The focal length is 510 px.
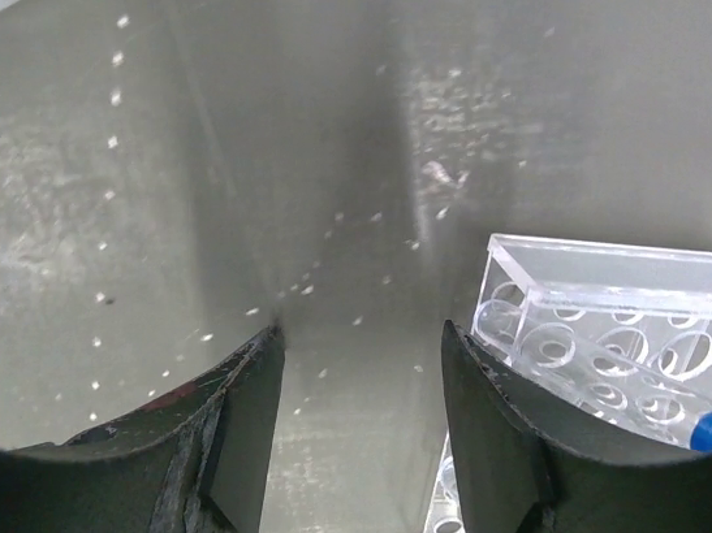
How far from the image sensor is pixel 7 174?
0.421 ft

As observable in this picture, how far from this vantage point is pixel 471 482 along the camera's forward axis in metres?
0.108

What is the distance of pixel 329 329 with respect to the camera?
0.502ft

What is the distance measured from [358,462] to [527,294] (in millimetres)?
86

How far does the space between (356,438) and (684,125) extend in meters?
0.137

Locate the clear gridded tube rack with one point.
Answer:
(611, 302)

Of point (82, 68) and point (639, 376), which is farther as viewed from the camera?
point (639, 376)

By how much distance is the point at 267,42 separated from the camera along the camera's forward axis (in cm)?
12.1

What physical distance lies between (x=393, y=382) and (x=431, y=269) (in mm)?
40

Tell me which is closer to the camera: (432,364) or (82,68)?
(82,68)

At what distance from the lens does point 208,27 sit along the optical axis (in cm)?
11.8

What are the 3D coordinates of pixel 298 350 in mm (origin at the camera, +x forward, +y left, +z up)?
(155, 17, -25)

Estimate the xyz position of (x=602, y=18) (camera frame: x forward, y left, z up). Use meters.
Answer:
(0.123, -0.061, 0.062)

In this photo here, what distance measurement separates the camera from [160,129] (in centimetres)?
12.7

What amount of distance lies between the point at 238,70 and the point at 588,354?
12.0cm

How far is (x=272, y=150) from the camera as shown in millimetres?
131

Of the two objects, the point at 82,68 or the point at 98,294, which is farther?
the point at 98,294

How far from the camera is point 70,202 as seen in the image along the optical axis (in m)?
0.132
